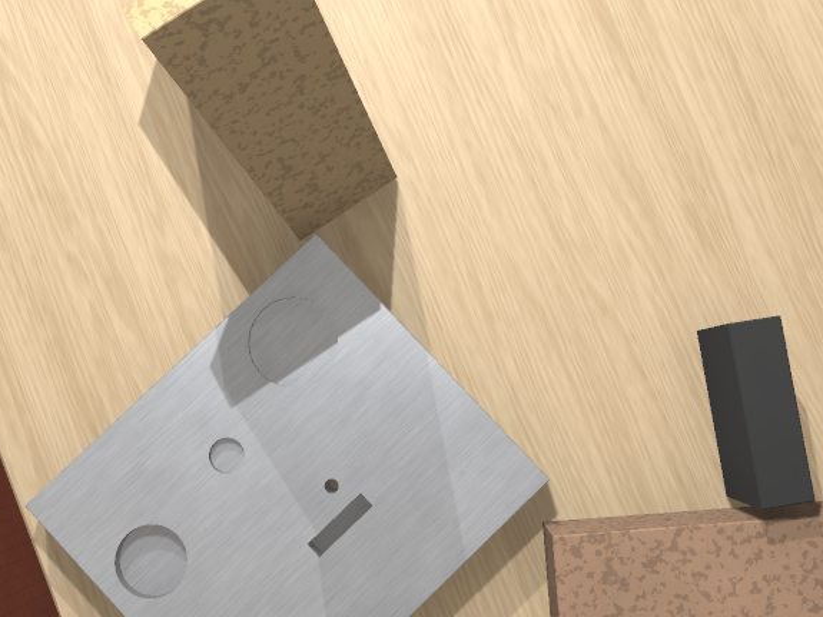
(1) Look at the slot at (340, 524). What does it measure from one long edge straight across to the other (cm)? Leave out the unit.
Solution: 1
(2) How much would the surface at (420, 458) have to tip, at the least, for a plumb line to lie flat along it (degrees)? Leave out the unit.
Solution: 90
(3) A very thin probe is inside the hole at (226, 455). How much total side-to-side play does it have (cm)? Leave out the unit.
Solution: 2
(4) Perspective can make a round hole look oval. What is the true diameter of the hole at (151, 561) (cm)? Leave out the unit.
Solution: 4
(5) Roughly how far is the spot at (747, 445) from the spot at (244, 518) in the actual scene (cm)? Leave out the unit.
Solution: 27
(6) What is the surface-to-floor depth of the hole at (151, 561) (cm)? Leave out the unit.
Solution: 1
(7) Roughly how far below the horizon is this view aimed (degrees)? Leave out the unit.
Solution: 85
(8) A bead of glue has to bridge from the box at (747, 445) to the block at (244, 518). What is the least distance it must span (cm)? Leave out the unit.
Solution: 10
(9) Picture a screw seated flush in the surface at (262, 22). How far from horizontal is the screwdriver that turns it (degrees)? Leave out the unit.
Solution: 14
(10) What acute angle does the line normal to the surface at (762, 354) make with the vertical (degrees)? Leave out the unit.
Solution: 0
